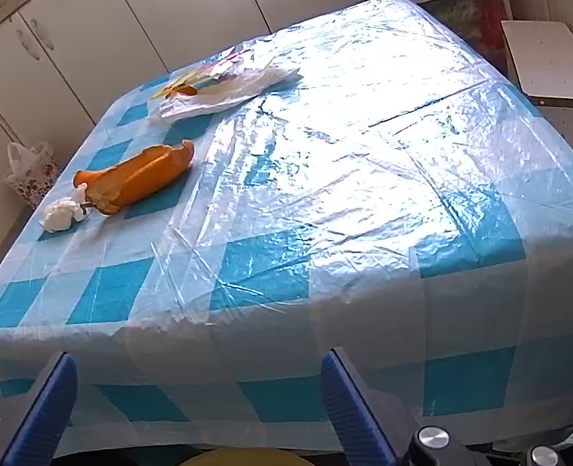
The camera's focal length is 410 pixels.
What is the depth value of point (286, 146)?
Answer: Approx. 325 mm.
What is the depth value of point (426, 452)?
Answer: Approx. 71 mm.
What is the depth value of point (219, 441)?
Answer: Approx. 290 mm.
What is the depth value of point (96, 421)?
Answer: Approx. 289 mm.
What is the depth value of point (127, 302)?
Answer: Approx. 244 mm.
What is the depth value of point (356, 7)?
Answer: Approx. 534 mm.
